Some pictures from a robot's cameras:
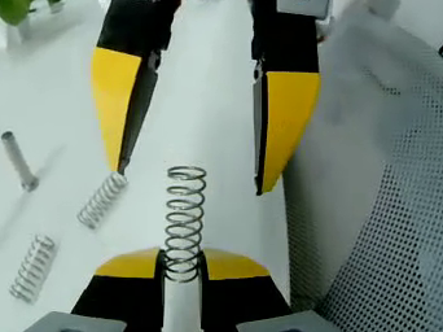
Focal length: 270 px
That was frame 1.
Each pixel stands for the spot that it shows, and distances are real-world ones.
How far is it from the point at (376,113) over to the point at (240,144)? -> Looks like 135mm.
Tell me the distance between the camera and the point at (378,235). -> That's 172mm.
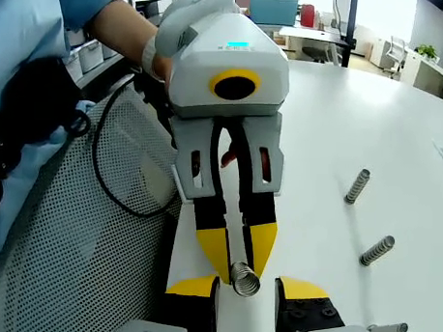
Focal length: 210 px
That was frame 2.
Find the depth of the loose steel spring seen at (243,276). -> It's roughly 128mm from the lens.
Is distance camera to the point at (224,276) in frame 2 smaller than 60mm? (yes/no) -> no
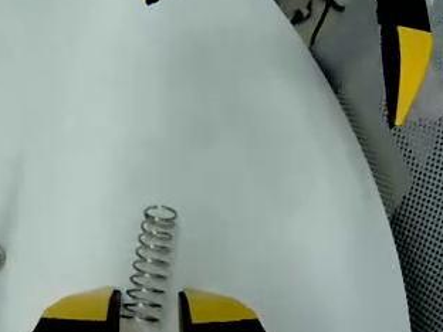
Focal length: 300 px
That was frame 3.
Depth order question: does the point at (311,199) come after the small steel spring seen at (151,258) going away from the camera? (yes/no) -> yes
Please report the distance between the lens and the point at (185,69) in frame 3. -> It's about 202mm away.
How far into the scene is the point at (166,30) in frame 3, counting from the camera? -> Close to 226mm.
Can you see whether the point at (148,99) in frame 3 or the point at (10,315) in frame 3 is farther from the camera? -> My answer is the point at (148,99) in frame 3.
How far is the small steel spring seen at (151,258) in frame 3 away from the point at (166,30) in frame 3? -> Looks like 182mm.
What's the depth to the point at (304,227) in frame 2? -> Maybe 222mm.
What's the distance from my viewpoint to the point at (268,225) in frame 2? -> The point at (268,225) in frame 2 sits about 137mm away.
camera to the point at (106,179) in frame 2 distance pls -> About 209mm from the camera.
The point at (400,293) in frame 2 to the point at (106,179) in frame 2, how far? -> It's about 375mm.
